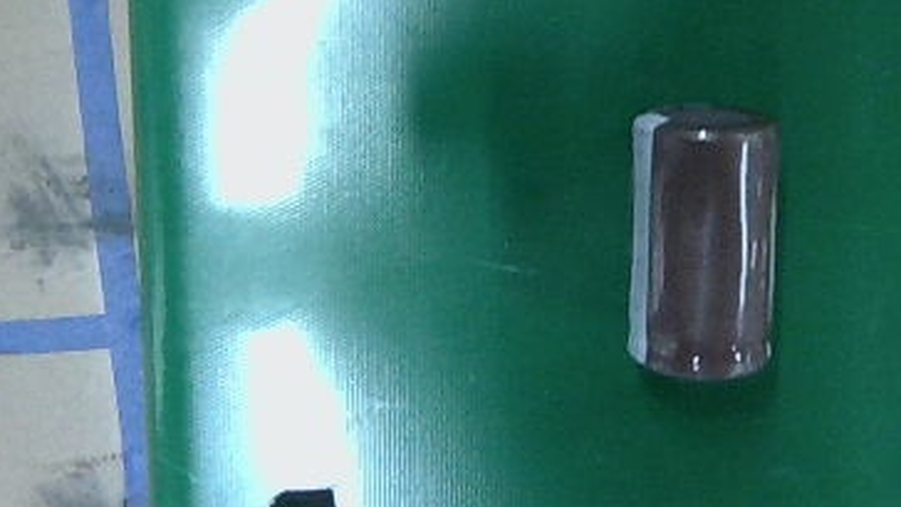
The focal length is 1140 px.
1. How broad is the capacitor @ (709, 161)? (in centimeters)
Probably around 3.0 centimeters.
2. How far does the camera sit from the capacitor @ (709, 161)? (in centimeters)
The depth is 23.8 centimeters.
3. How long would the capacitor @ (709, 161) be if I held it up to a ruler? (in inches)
I'd put the capacitor @ (709, 161) at 2.3 inches.
